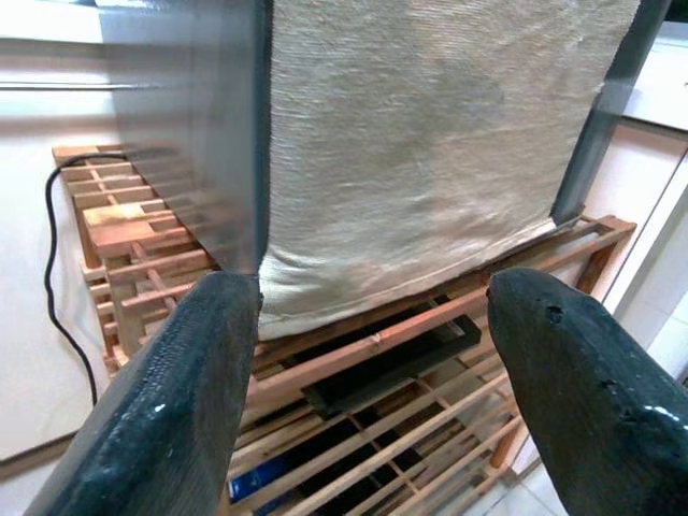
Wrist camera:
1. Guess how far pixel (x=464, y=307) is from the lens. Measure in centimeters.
About 38.6 centimeters.
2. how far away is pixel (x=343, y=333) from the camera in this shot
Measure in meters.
0.327 meters.
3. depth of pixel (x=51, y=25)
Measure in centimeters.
It's roughly 51.5 centimeters from the lens.
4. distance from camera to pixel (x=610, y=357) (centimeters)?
Looks like 6.3 centimeters.
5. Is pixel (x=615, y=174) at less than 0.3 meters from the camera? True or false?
false
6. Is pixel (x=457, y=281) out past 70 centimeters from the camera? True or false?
false
